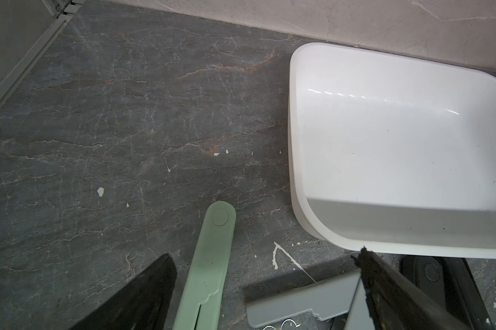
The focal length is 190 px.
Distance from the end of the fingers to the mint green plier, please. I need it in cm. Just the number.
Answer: 10.1
